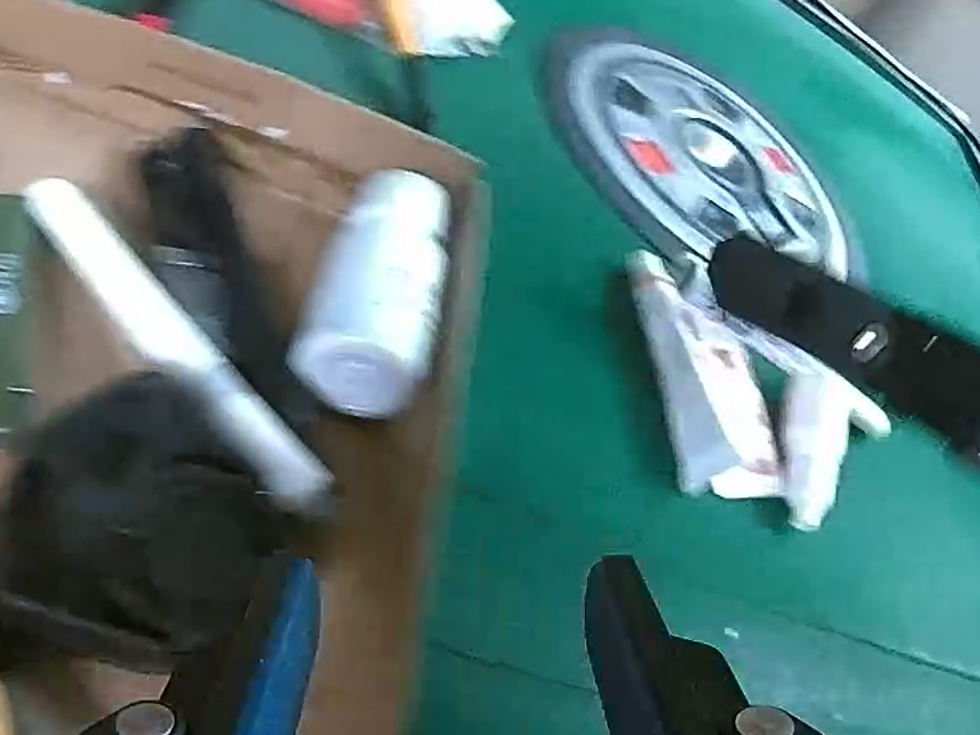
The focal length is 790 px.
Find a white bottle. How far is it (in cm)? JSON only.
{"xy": [376, 290], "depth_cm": 20.9}
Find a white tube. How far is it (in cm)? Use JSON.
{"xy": [177, 335], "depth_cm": 18.6}
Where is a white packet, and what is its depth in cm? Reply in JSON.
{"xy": [453, 8], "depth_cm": 33.8}
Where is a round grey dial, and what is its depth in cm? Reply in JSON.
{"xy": [703, 168], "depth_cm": 39.0}
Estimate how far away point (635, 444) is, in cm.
27.0
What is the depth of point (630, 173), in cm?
35.8
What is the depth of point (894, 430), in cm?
35.0
